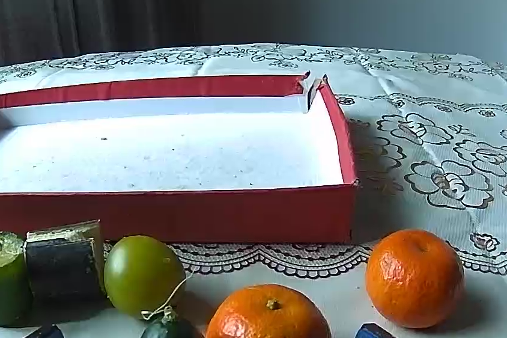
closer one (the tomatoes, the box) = The tomatoes.
